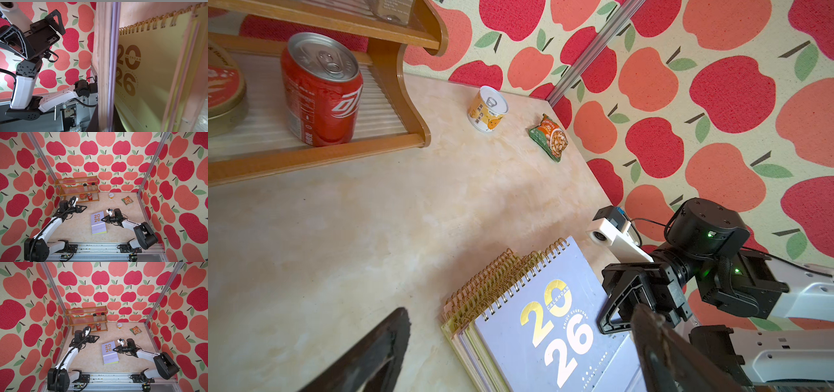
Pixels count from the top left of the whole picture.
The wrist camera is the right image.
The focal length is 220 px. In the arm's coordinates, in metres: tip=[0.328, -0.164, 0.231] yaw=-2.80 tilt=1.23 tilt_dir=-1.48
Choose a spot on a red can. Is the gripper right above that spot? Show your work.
Red can: at (319, 92)
Spot straight below the gripper: (400, 356)
Gap right in the picture ~ -0.157 m
Gap up in the picture ~ 0.185 m
Picture right, in the arm's axes = (cos(yaw), sin(yaw)) = (cos(-2.80), sin(-2.80)) = (-0.942, -0.335)
Picture up, in the arm's axes = (-sin(yaw), cos(yaw)) = (0.335, -0.942)
Move = gap right * picture right + gap up * picture up = -0.157 * (-0.942, -0.335) + 0.185 * (0.335, -0.942) = (0.210, -0.122) m
New position = tip + move = (0.328, -0.164) + (0.210, -0.122) = (0.538, -0.286) m
Length of the move = sqrt(0.210**2 + (-0.122)**2) = 0.243 m
Lined up (within 0.02 m)? 0.243 >= 0.02, so no
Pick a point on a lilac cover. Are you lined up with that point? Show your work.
Lilac cover: at (547, 325)
Spot straight below the gripper: (400, 356)
Gap right in the picture ~ 0.125 m
Gap up in the picture ~ 0.026 m
Picture right, in the arm's axes = (cos(yaw), sin(yaw)) = (cos(-2.80), sin(-2.80)) = (-0.942, -0.335)
Picture up, in the arm's axes = (-sin(yaw), cos(yaw)) = (0.335, -0.942)
Move = gap right * picture right + gap up * picture up = 0.125 * (-0.942, -0.335) + 0.026 * (0.335, -0.942) = (-0.109, -0.066) m
New position = tip + move = (0.328, -0.164) + (-0.109, -0.066) = (0.219, -0.230) m
Length of the move = sqrt((-0.109)**2 + (-0.066)**2) = 0.127 m
Lined up (within 0.02 m)? 0.127 >= 0.02, so no
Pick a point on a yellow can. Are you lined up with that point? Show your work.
Yellow can: at (487, 109)
Spot straight below the gripper: (400, 356)
Gap right in the picture ~ 0.034 m
Gap up in the picture ~ 0.401 m
Picture right, in the arm's axes = (cos(yaw), sin(yaw)) = (cos(-2.80), sin(-2.80)) = (-0.942, -0.335)
Picture up, in the arm's axes = (-sin(yaw), cos(yaw)) = (0.335, -0.942)
Move = gap right * picture right + gap up * picture up = 0.034 * (-0.942, -0.335) + 0.401 * (0.335, -0.942) = (0.102, -0.389) m
New position = tip + move = (0.328, -0.164) + (0.102, -0.389) = (0.430, -0.553) m
Length of the move = sqrt(0.102**2 + (-0.389)**2) = 0.402 m
Lined up (within 0.02 m)? 0.402 >= 0.02, so no
